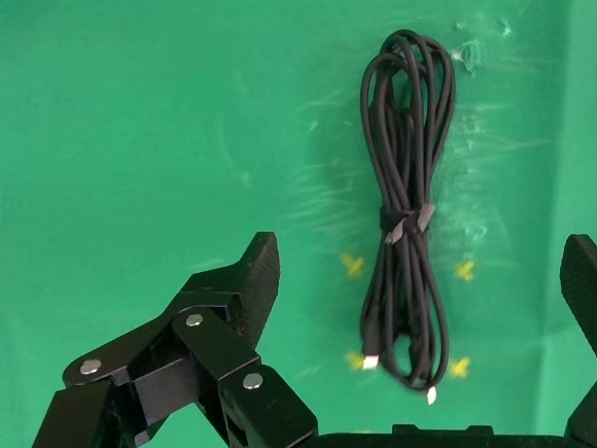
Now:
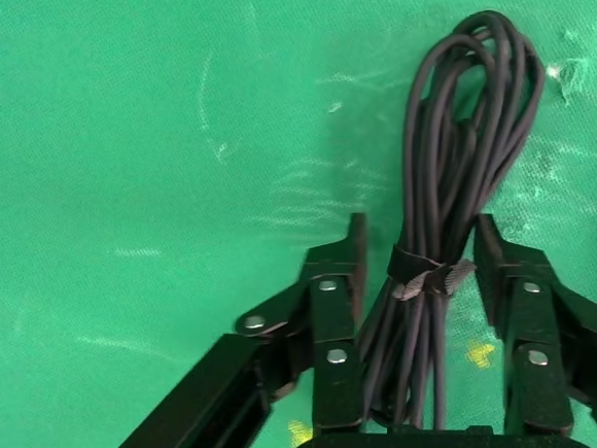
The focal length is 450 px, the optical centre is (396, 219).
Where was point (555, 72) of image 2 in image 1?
[458, 55]
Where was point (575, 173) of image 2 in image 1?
[494, 123]
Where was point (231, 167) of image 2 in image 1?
[255, 186]
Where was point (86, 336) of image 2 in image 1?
hidden
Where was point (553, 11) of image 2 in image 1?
[444, 13]
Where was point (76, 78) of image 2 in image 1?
[137, 156]
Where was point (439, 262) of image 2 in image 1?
[410, 210]
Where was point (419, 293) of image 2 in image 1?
[402, 234]
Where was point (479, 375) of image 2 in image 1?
[468, 285]
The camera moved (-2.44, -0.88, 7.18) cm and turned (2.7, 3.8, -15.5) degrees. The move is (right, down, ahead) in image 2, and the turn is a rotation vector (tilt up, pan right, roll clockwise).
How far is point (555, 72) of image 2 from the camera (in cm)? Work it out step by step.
Same point in image 1: (458, 55)
Lens distortion: small
Without the rotation = (458, 55) rotated by (-2.7, -3.8, 15.5) degrees = (465, 98)
Parallax in x = 465 - 555 = -90 px
Pixels from centre = 465 - 396 = 69 px
Depth = (focal length · move right - pixels from centre · move ahead) / parallax = (450 · (-2.44) - 69 · 7.18) / (-90) = (-1098 - 495.42) / (-90) = -1593.42 / (-90) = 17.7 cm
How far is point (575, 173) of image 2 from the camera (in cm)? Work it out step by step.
Same point in image 1: (494, 123)
Lens distortion: small
Without the rotation = (494, 123) rotated by (-2.7, -3.8, 15.5) degrees = (482, 171)
Parallax in x = 482 - 575 = -93 px
Pixels from centre = 482 - 396 = 86 px
Depth = (focal length · move right - pixels from centre · move ahead) / parallax = (450 · (-2.44) - 86 · 7.18) / (-93) = (-1098 - 617.48) / (-93) = -1715.48 / (-93) = 18.4 cm
